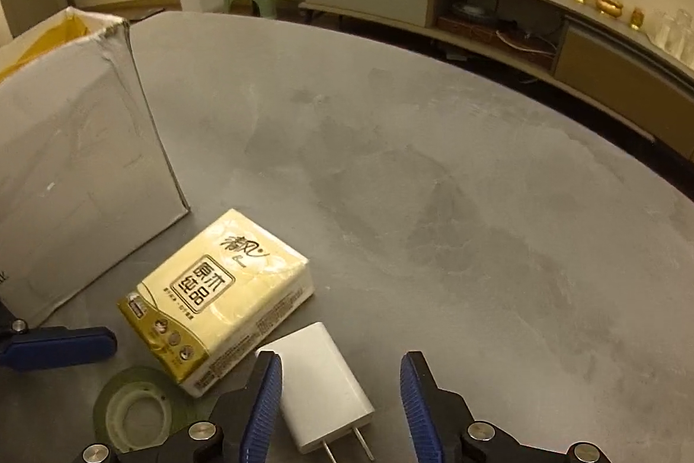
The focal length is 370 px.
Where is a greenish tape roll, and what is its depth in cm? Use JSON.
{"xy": [137, 409], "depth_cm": 13.9}
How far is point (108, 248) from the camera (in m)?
0.17
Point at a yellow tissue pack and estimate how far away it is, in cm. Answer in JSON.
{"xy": [217, 305], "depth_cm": 14.1}
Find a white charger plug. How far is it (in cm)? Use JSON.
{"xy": [327, 393], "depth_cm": 12.6}
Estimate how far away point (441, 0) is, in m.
1.07
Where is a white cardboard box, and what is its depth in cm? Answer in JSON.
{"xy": [34, 182], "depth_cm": 11.7}
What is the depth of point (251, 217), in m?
0.20
